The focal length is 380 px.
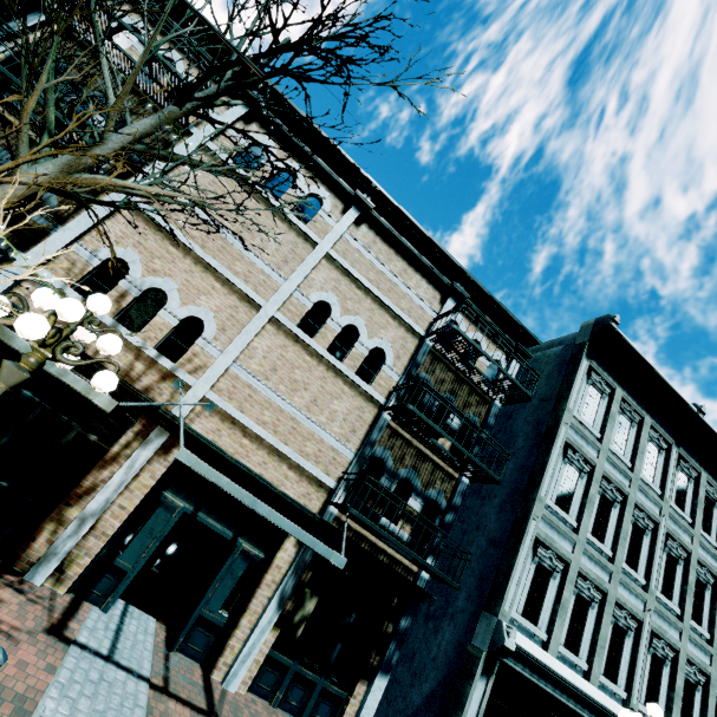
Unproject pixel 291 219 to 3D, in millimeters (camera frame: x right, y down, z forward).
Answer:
(-1810, -3732, 10126)

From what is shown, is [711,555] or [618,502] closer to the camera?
[618,502]

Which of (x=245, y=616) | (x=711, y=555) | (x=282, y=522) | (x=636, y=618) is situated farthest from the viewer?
(x=711, y=555)

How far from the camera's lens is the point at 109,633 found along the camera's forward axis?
6206mm

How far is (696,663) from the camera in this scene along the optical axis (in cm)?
1142

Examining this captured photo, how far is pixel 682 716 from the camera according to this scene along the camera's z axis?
10.9 metres

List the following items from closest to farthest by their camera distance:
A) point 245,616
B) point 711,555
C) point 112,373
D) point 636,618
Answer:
point 112,373 → point 245,616 → point 636,618 → point 711,555

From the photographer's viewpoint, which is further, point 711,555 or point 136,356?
point 711,555

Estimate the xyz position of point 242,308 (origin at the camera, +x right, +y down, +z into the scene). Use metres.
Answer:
(-2.79, -1.19, 9.06)

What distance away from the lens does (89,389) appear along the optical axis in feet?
16.0

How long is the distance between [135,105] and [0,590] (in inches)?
401

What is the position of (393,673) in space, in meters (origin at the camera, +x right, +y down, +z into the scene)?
(0.95, 8.52, 10.16)

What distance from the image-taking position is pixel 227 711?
633 cm

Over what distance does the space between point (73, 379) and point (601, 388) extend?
14194 millimetres

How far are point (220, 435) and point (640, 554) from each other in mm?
12956

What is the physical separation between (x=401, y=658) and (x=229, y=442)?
781 centimetres

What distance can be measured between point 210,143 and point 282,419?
285 inches

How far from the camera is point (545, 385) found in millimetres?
13132

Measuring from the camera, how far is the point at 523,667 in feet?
28.7

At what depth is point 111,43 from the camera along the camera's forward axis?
855cm

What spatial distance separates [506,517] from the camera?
420 inches

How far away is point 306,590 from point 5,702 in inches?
217

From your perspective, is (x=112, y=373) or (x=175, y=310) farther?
(x=175, y=310)
